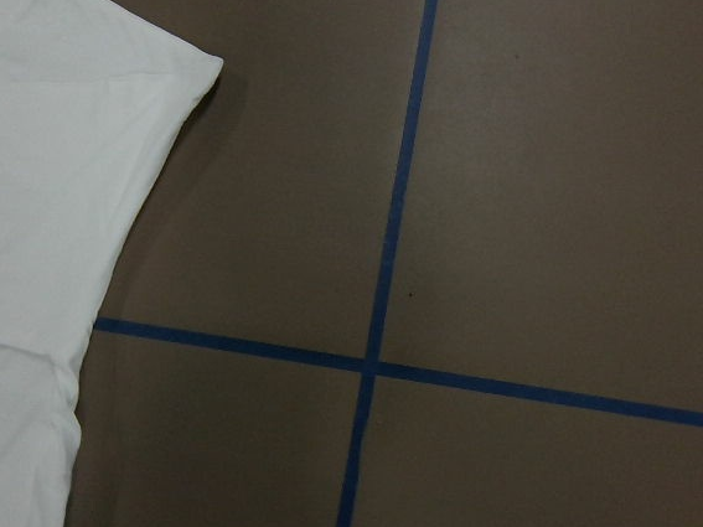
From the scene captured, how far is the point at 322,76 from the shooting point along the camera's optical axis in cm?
46.2

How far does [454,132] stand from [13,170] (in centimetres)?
34.3

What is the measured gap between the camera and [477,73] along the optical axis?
1.520 feet

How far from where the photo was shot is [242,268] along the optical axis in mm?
426

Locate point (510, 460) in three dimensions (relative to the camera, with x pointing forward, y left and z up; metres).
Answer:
(0.398, -0.111, -0.137)

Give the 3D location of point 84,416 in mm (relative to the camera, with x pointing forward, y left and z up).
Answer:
(400, 187, -107)

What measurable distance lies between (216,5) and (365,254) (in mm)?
244

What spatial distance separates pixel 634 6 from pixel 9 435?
58.2cm

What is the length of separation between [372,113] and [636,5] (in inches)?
9.49

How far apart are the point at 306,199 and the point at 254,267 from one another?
6.6 centimetres

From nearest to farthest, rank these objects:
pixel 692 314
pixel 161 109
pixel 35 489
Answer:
1. pixel 35 489
2. pixel 692 314
3. pixel 161 109

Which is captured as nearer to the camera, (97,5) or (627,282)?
(627,282)

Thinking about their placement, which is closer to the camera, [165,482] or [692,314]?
[165,482]

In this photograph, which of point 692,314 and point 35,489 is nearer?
point 35,489

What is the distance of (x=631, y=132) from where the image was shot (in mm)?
454

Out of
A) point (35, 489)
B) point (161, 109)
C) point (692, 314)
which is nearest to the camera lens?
point (35, 489)

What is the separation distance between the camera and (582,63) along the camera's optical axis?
1.530 ft

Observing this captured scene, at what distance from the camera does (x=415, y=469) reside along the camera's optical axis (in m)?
0.40

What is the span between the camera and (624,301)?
424mm

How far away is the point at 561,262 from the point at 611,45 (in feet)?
0.62

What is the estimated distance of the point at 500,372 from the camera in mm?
412

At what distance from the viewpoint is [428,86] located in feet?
1.51

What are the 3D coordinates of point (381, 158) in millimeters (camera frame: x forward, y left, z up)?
(447, -23, 82)
